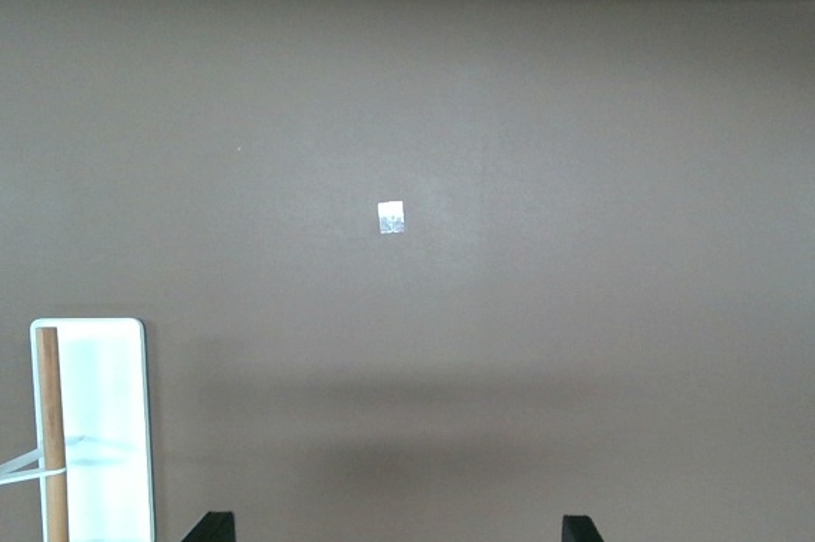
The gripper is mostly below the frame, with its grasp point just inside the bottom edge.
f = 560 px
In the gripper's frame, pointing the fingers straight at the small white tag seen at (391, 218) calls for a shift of 3.4 cm left and 12.6 cm up.
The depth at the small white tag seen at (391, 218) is 55.3 cm.
